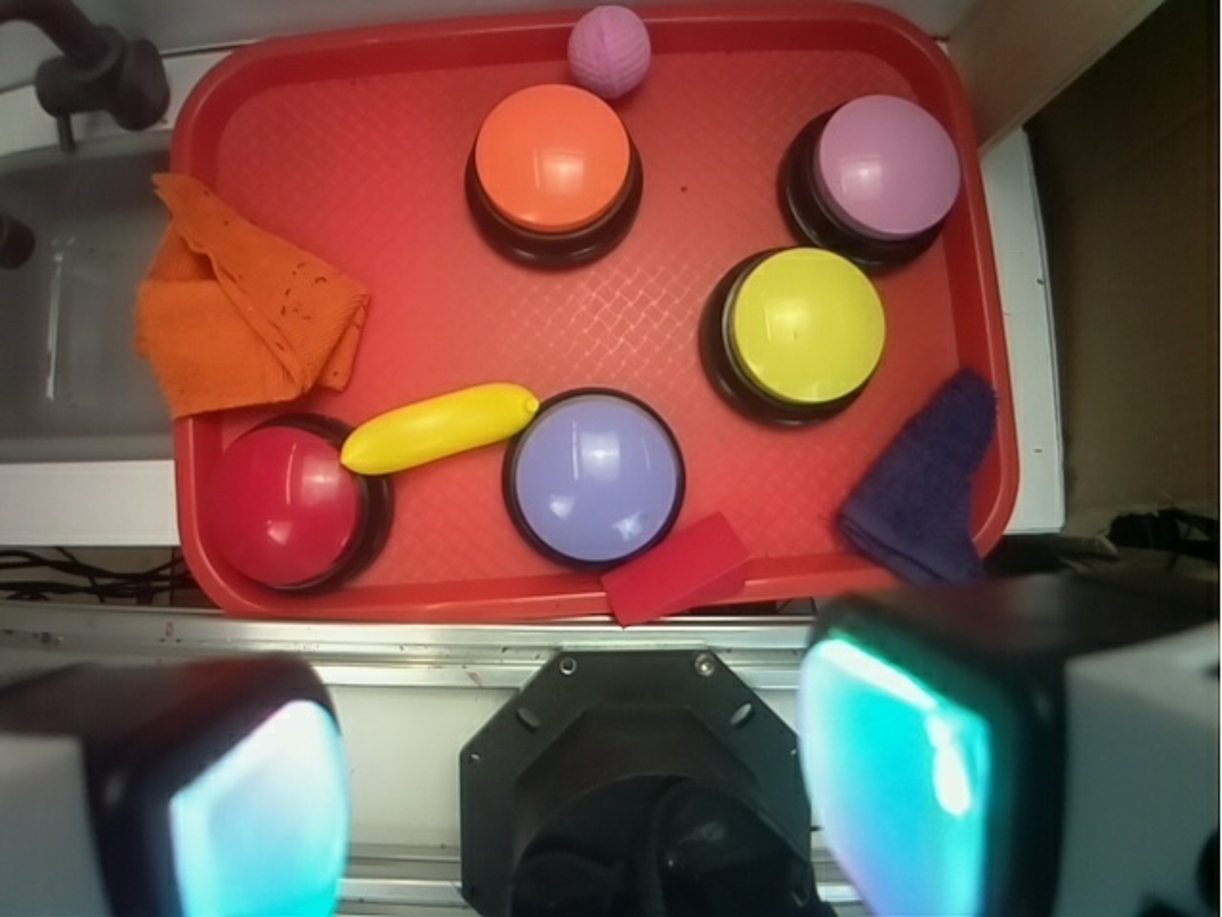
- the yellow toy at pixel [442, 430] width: 2.9 centimetres.
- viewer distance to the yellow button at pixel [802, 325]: 28.3 centimetres.
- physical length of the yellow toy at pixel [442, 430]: 9.0 centimetres.
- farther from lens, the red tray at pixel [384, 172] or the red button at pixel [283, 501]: The red tray.
